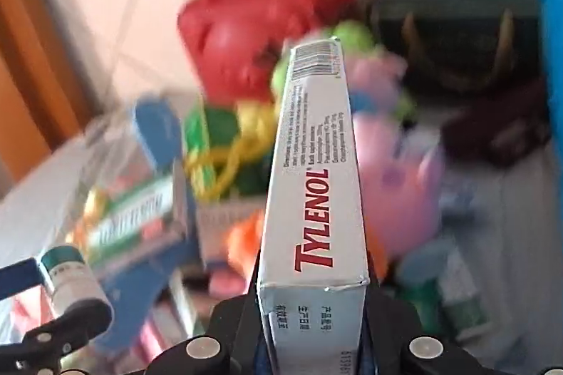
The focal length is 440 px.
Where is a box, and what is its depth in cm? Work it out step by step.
Pixel: (313, 252)
Endpoints: (264, 232), (363, 232)
Size in pixels = 363 - 264 = 99 px
True size: about 2.0 cm
Depth = focal length * true size / size in pixels = 440 * 2.0 / 99 = 8.9 cm
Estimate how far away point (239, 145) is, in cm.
47.8
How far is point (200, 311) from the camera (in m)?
0.331
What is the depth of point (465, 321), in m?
0.347
